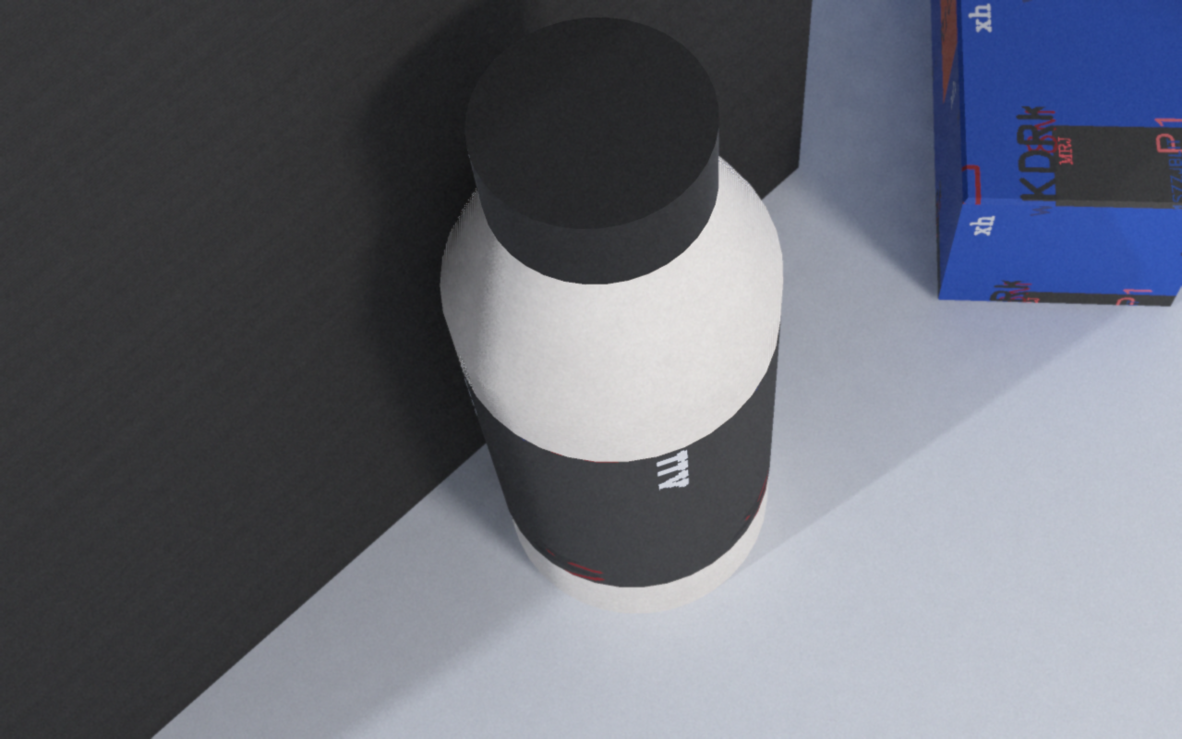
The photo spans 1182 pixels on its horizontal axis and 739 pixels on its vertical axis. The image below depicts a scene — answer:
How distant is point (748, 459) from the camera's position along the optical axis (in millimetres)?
241

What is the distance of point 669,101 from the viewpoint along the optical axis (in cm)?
18.6

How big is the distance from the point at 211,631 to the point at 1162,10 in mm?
201

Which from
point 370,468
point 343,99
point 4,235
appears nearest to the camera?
point 4,235

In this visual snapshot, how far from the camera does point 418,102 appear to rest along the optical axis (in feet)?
0.68

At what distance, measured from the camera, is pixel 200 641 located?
0.871 ft

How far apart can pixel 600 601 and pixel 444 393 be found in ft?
0.15

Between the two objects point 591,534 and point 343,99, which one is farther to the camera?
point 591,534

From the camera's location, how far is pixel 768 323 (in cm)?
21.1

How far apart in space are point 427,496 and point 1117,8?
6.08 inches

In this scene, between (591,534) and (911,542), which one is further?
(911,542)

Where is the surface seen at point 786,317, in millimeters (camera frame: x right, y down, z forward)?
(38, -10, 304)

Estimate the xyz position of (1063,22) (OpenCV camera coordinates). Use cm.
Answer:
(8.6, -6.3, 28.6)

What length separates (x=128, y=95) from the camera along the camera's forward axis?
167 millimetres

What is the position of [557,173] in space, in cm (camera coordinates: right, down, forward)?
(-0.4, -2.3, 18.2)

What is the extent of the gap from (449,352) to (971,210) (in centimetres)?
9.3

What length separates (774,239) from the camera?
21.6cm

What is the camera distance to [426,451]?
0.919 feet

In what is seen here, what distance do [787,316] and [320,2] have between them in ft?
0.48

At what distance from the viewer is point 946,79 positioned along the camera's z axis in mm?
301

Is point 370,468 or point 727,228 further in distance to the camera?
point 370,468

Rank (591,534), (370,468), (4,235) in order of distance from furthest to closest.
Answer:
(370,468) > (591,534) > (4,235)
